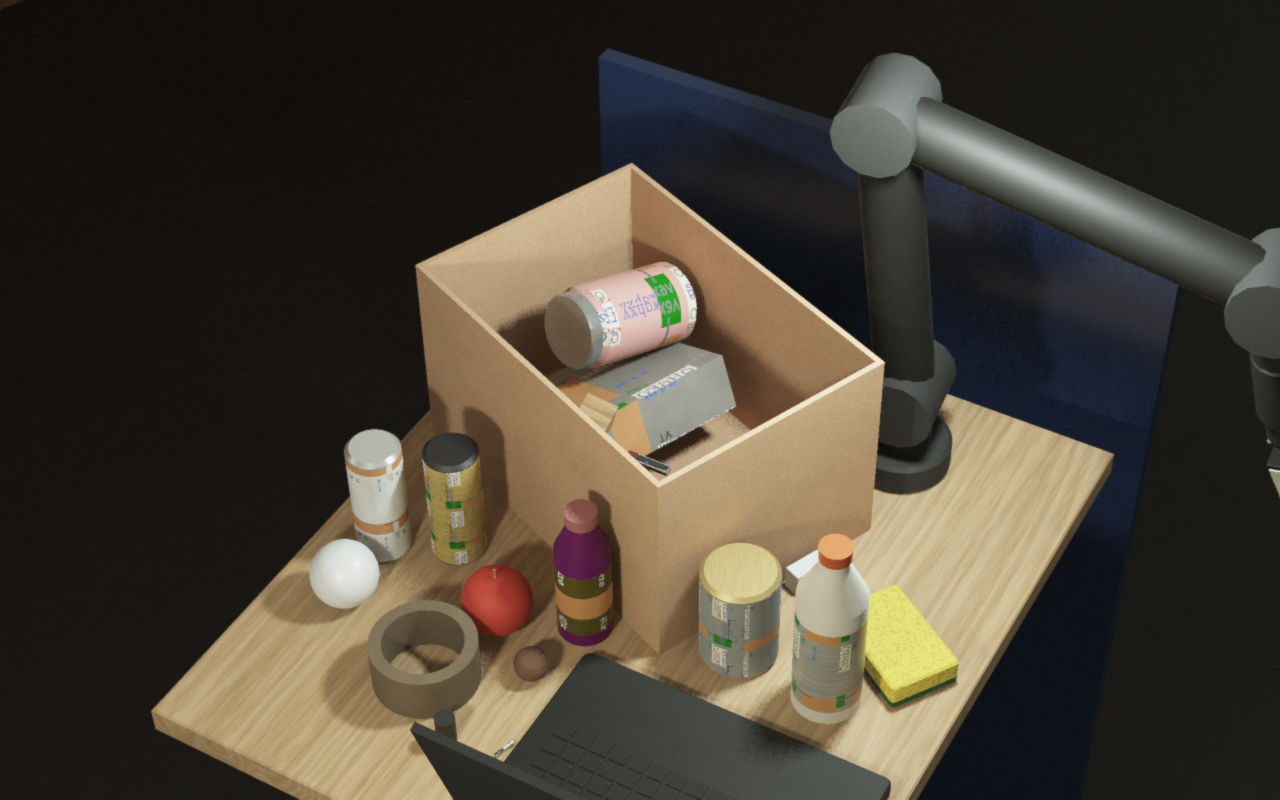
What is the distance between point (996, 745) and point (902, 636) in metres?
0.793

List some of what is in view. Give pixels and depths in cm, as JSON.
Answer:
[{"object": "can", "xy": [454, 498], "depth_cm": 211.4}, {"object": "ball", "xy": [344, 573], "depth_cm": 209.9}]

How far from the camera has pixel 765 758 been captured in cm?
199.2

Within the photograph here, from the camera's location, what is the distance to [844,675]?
6.537 ft

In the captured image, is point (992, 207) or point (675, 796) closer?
point (675, 796)

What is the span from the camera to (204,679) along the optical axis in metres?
2.082

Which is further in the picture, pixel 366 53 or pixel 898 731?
pixel 366 53

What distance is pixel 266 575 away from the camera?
11.099 ft

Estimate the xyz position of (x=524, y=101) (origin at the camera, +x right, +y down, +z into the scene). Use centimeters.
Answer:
(-21.7, -56.1, 425.6)

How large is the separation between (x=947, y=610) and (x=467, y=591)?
0.451 meters

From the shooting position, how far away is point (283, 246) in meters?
3.950

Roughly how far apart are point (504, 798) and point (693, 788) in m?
0.208

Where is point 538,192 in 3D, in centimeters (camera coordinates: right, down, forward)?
(-18.2, -37.1, 405.2)

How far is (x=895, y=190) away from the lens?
2.026 m

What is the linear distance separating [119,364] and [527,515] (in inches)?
67.03

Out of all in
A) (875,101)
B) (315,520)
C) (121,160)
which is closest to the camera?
(875,101)

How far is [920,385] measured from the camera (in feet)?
7.122

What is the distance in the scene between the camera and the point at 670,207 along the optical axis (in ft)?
7.367
